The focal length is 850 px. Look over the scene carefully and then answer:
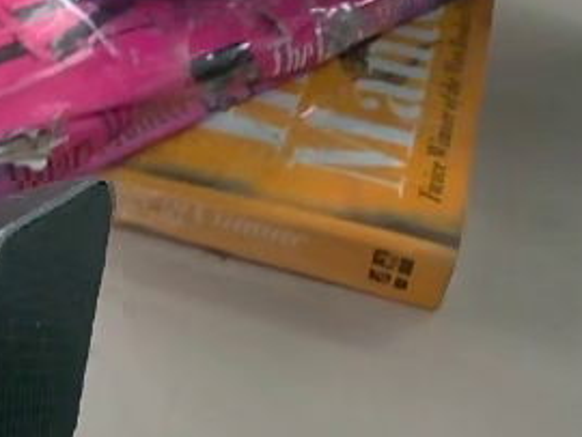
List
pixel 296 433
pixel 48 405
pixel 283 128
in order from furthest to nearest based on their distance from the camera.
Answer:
pixel 283 128, pixel 296 433, pixel 48 405

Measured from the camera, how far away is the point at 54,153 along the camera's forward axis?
0.219m

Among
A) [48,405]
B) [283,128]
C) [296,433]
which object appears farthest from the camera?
[283,128]

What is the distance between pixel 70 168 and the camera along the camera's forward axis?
22.7 cm

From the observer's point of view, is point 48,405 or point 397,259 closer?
point 48,405

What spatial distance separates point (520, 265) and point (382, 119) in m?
0.063

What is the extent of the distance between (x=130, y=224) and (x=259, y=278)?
42mm

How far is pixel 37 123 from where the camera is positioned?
0.704 ft

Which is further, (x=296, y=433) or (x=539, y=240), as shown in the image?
(x=539, y=240)

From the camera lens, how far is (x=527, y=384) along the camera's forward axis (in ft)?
0.761

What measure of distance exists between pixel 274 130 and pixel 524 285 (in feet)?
0.293

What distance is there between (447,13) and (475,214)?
8.3cm

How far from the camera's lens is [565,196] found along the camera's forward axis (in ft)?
0.947

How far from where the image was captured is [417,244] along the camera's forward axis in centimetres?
23.5

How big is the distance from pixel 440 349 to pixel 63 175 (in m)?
0.112

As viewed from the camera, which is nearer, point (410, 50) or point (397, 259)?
point (397, 259)

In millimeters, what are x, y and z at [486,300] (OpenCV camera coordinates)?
(58, 24, 252)

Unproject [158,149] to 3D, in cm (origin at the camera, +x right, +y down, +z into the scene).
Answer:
(-3.8, -2.0, 24.9)

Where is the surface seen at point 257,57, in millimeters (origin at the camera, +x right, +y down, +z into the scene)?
(-10, -49, 256)

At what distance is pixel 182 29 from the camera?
9.77 inches

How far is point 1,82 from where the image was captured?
223mm

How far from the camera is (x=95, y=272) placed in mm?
96
